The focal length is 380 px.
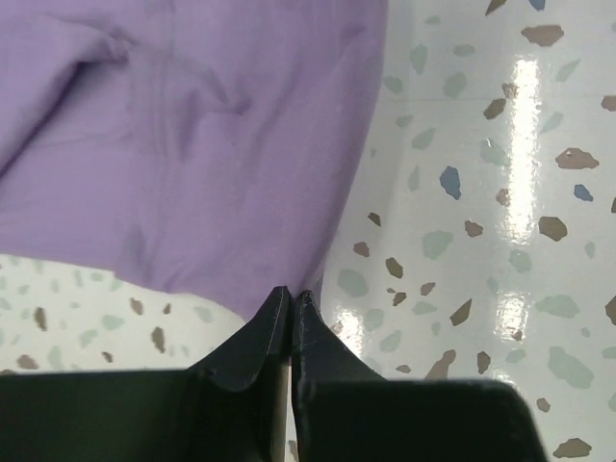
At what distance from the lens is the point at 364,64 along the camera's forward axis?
0.21 metres

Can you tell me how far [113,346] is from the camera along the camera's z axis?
0.919 ft

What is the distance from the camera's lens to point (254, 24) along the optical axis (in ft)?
0.79

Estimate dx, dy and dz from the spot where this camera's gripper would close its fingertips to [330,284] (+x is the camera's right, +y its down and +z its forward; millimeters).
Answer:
(19, 8, 92)

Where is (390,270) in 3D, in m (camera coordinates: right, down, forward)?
(0.047, 0.023, 0.231)

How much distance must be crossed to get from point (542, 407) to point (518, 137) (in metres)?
0.16

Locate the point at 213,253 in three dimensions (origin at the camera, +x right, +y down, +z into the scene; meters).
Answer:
(-0.069, 0.013, 0.255)

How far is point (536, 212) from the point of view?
0.21 metres

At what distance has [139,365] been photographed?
0.903 ft

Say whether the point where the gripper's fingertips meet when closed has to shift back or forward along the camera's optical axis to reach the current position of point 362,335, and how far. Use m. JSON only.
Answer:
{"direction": "forward", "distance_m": 0.089}

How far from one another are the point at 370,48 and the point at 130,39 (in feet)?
0.56

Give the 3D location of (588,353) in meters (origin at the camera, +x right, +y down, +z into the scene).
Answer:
(0.154, 0.067, 0.208)

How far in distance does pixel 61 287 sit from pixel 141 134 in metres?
0.14

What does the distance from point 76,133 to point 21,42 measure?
0.273 ft

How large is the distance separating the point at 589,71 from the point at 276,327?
0.727 feet

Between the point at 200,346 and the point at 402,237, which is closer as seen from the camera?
the point at 402,237

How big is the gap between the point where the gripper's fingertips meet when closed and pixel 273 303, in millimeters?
28

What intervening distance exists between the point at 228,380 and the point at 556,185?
0.21 meters

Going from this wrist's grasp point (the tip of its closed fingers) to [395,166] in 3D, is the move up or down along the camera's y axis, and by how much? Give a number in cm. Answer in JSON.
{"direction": "up", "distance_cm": 6.6}

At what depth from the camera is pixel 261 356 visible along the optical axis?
8.1 cm

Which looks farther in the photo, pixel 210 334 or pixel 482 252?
pixel 210 334

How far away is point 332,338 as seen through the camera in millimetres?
94

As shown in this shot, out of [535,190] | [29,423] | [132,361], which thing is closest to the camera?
[29,423]

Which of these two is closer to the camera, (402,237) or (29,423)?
(29,423)

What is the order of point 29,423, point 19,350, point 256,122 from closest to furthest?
point 29,423 → point 256,122 → point 19,350

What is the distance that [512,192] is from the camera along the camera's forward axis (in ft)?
0.70

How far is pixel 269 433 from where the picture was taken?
0.205 ft
